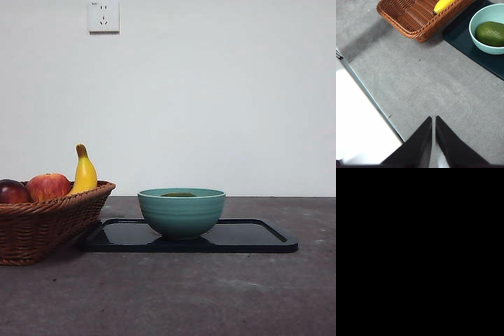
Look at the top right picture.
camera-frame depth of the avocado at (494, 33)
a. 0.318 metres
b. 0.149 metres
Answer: a. 0.318 metres
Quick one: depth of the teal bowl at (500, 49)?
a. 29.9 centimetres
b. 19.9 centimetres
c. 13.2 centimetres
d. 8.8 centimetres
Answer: a. 29.9 centimetres
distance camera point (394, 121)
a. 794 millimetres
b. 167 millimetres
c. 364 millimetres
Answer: c. 364 millimetres
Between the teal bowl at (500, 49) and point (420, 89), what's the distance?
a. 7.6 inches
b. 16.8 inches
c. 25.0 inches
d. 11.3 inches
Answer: a. 7.6 inches
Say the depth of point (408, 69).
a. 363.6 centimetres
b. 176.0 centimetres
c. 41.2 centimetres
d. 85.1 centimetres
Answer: c. 41.2 centimetres
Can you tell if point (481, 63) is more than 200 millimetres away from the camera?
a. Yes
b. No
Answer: a. Yes
